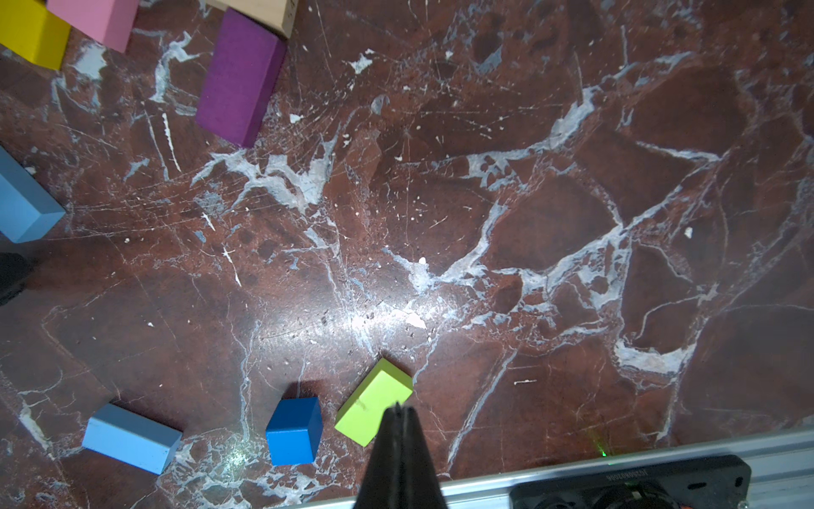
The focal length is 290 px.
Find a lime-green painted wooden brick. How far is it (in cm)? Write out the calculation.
Location: (386, 387)
Edge pixels: (347, 436), (400, 370)
Size in the image = sqrt((400 - 347)^2 + (436 - 370)^2) = 85 px
Actual size: about 6.3 cm
Distance = focal length * actual size / size in the image = 290 * 6.3 / 85 = 21.5 cm
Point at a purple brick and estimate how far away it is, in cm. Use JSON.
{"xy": [250, 51], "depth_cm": 15.9}
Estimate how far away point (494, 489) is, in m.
0.252
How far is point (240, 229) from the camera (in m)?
0.196
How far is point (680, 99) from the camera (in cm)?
18.0
